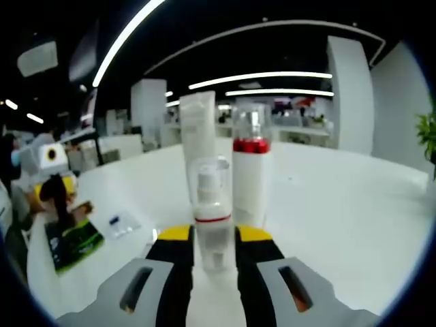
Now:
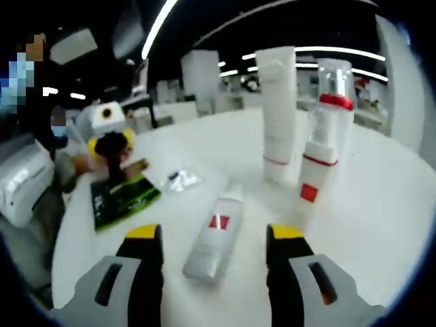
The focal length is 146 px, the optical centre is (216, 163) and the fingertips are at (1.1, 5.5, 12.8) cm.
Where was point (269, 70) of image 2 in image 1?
[189, 117]
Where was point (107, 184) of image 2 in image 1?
[59, 227]
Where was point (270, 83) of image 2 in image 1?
[190, 131]
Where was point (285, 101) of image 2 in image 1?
[203, 150]
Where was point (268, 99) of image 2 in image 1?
[187, 147]
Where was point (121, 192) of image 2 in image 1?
[71, 236]
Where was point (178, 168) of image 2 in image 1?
[119, 211]
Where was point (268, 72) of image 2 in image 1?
[188, 119]
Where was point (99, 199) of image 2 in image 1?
[55, 241]
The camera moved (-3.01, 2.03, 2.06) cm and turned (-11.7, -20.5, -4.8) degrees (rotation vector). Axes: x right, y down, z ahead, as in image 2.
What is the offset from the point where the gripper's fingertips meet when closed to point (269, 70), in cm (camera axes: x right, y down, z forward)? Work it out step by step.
In image 1: (189, 117)
Lens distortion: too large to triangulate
Depth ≈ 14.2 cm
Right of the camera ≈ 6.5 cm
Down from the camera ≈ -11.4 cm
From the fingertips = (right, down, depth) - fingertips = (6.5, -11.4, 14.2) - (1.1, 5.5, 12.8) = (5.4, -16.9, 1.4) cm
Between the fingers? no
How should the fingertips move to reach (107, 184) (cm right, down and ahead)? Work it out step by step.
In image 1: (59, 227)
Lens distortion: too large to triangulate
Depth ≈ 22.5 cm
Right of the camera ≈ -21.1 cm
Down from the camera ≈ 4.2 cm
From the fingertips = (right, down, depth) - fingertips = (-21.1, 4.2, 22.5) - (1.1, 5.5, 12.8) = (-22.2, -1.3, 9.7) cm
Between the fingers? no
